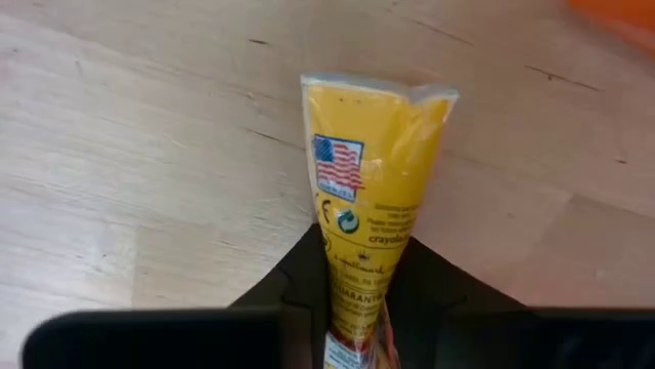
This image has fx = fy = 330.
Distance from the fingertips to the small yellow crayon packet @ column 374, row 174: 40 mm.
